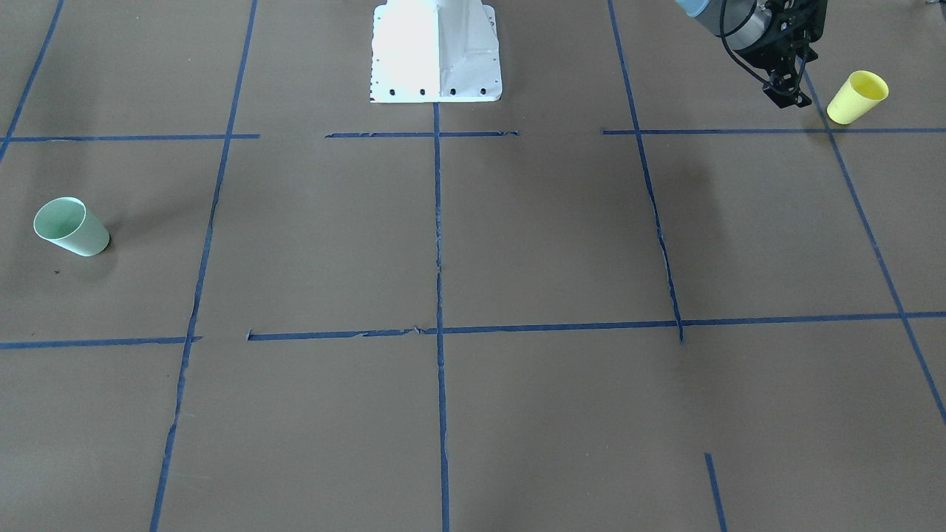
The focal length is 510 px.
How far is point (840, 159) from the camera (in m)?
1.014
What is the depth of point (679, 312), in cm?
86.9
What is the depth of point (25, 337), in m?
0.799
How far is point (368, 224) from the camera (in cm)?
91.3
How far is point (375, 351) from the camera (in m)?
0.814
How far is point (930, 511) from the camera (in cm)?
75.2
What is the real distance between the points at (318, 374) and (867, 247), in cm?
99.2
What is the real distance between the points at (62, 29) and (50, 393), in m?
0.777
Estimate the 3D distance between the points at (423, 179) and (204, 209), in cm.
39.3
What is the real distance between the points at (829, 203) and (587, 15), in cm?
63.8
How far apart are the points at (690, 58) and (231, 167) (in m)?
0.974
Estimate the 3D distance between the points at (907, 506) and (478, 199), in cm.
81.4
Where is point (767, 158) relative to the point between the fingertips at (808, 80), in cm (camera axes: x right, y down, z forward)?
-0.3, 11.0, 12.0
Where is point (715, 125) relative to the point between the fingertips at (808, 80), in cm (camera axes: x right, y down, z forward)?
-9.5, 3.7, 14.6
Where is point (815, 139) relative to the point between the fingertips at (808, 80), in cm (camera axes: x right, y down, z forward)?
10.3, 6.8, 13.7
